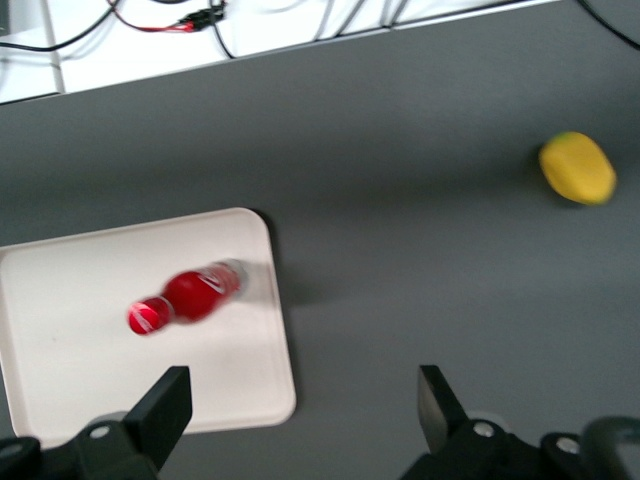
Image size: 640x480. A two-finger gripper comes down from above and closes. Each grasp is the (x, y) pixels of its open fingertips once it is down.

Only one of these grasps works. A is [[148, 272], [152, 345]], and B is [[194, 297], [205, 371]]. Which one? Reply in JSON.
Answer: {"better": "A", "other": "misses"}

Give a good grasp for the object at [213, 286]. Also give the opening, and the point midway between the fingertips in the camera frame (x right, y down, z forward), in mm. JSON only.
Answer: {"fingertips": [[162, 277], [187, 331]], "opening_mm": 50, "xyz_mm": [-126, 54, 323]}

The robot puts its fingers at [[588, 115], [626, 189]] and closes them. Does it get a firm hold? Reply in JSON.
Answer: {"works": false, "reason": "misses"}

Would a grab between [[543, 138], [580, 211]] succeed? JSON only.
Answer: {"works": true}

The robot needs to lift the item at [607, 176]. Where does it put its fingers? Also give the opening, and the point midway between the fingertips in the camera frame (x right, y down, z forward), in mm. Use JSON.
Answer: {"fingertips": [[553, 133], [591, 206]], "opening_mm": 90, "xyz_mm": [270, -77, 417]}

